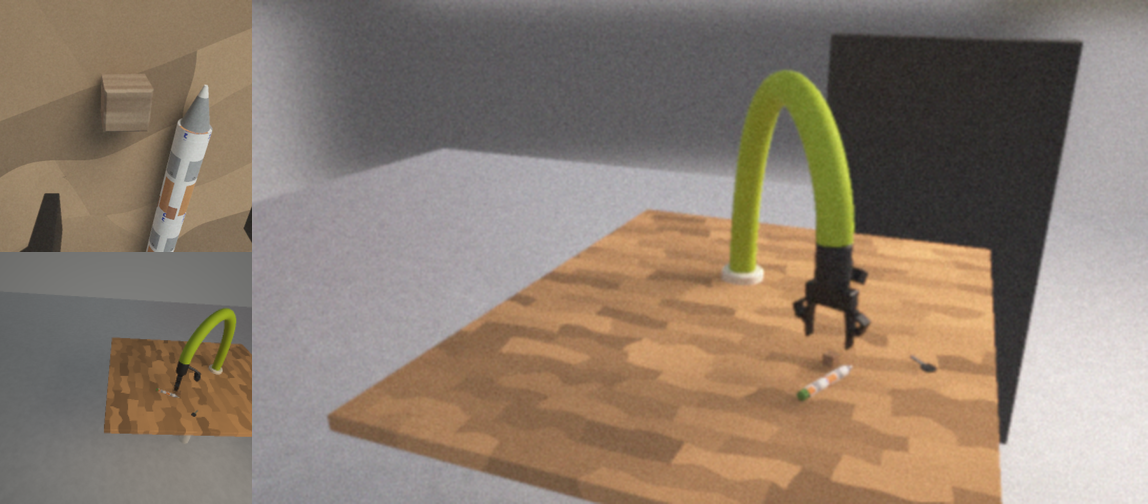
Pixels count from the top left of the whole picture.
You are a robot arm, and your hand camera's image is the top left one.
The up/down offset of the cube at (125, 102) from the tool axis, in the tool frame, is 3 cm up.
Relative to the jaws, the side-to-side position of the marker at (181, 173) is 2 cm to the right.
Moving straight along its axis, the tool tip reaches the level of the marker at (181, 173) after 4 cm.
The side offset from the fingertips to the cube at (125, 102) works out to 1 cm to the left.
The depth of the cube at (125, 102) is 12 cm.
